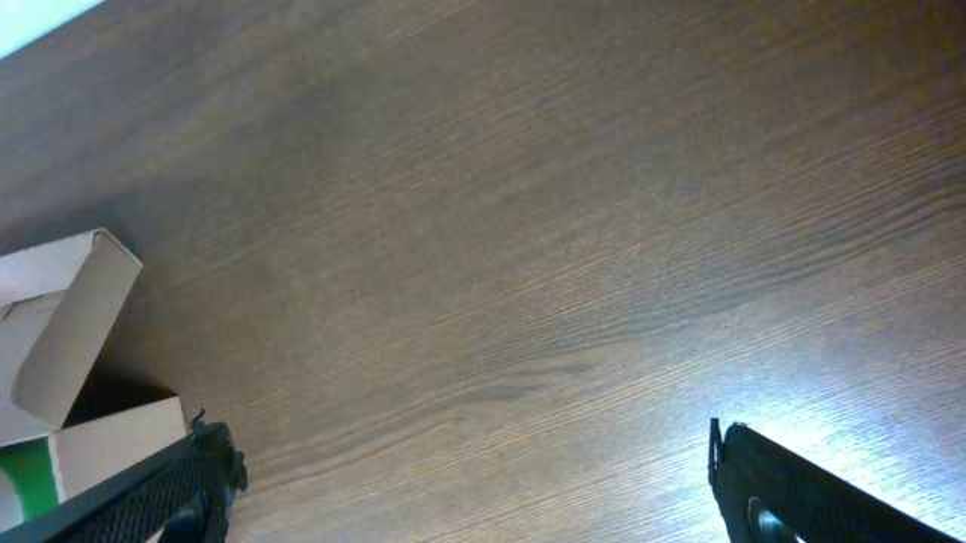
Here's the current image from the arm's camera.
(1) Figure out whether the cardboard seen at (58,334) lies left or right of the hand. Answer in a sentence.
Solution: Compared with the jaws, the cardboard seen at (58,334) is off to the left.
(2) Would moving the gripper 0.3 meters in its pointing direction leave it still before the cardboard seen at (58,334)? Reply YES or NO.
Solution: NO
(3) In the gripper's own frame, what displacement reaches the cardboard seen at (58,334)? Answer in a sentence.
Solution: The fingertips will meet the cardboard seen at (58,334) after a gripper-frame move of 0.258 meters to the left, 0.088 meters down and 0.179 meters forward.
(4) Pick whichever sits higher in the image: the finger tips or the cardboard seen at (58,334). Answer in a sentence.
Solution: The cardboard seen at (58,334) is higher in the image.
